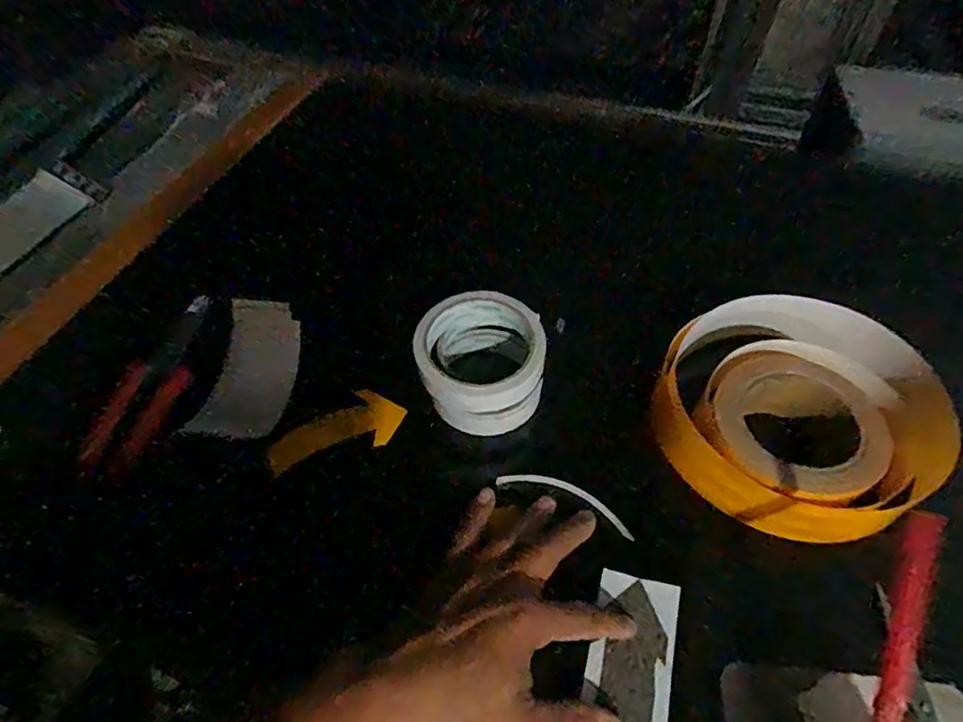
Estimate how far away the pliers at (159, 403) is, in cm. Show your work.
Edges: (208, 297), (86, 475)
Physical span across the view ≈ 17.3 cm
Apparent span = √((208 − 86)² + (475 − 297)²) = 216 px
Focal length ≈ 580 px
Depth = focal length × physical span / apparent span = 580 × 17.3 / 216 = 46.5 cm
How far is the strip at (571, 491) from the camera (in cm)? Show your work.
Edges: (494, 481), (634, 537)
Physical span across the view ≈ 10.8 cm
Apparent span = √((634 − 494)² + (537 − 481)²) = 151 px
Depth = focal length × physical span / apparent span = 580 × 10.8 / 151 = 41.5 cm
